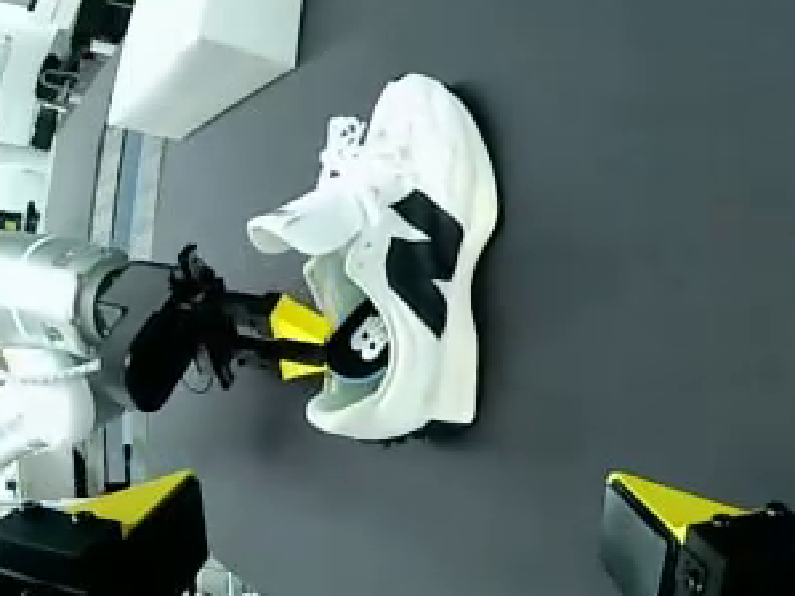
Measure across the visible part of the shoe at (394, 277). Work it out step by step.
Physical span ≈ 25.2 cm
Edge pixels: (344, 118), (441, 422)
Span in the image = √((441 − 344)² + (422 − 118)²) = 319 px
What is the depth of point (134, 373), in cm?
34.5
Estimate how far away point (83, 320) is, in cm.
39.1
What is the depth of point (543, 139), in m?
0.40
